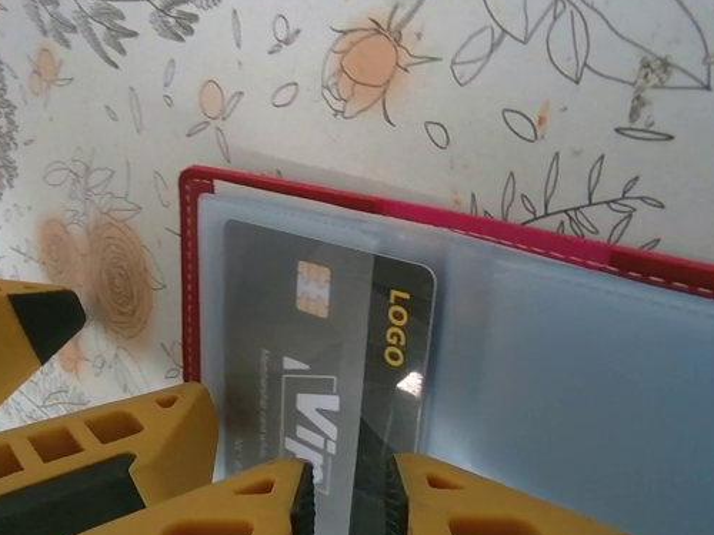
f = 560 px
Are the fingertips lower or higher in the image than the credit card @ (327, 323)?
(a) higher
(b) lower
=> b
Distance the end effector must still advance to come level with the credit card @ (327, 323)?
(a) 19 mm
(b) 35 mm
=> b
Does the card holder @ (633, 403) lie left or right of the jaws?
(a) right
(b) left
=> a
